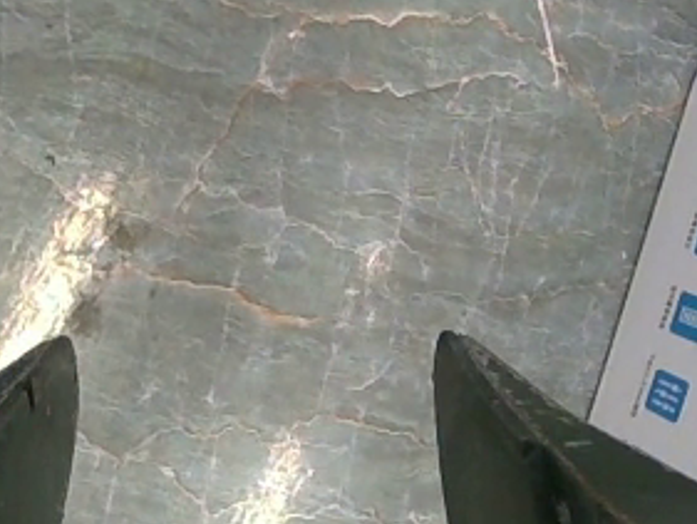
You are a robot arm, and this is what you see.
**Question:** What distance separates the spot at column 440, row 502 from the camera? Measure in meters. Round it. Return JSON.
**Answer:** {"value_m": 0.36}

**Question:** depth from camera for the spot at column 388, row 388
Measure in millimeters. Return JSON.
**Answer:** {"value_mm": 332}

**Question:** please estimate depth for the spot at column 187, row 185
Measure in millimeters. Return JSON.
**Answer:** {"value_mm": 274}

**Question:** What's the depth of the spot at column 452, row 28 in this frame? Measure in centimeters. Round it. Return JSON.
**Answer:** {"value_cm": 31}

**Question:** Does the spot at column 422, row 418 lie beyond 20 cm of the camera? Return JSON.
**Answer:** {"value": true}

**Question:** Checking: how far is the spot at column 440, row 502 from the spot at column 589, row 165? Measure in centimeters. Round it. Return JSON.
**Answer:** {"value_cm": 13}

